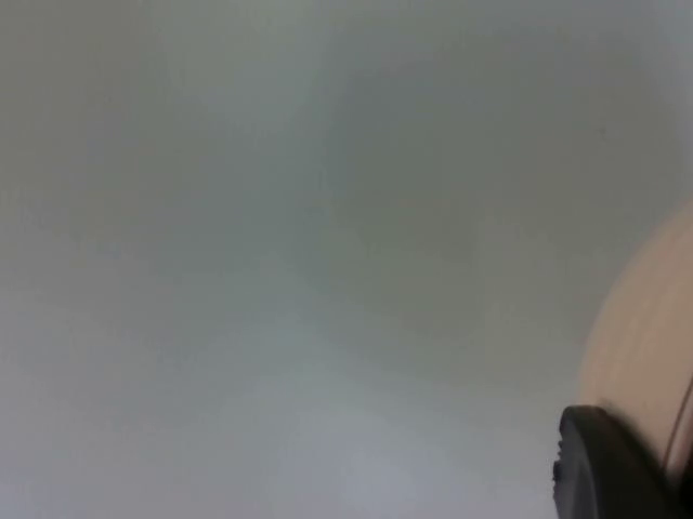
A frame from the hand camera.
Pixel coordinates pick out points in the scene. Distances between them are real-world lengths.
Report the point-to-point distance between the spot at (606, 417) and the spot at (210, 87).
approximately 14.2 cm
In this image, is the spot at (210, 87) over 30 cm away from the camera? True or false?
false
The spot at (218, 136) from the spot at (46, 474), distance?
approximately 11.2 cm
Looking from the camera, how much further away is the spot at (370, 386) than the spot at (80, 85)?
approximately 3.0 cm
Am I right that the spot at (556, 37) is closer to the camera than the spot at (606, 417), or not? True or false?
false
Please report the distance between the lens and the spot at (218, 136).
approximately 19.7 cm
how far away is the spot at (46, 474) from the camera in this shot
approximately 19.9 cm
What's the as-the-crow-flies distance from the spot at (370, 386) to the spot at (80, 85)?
approximately 12.5 cm
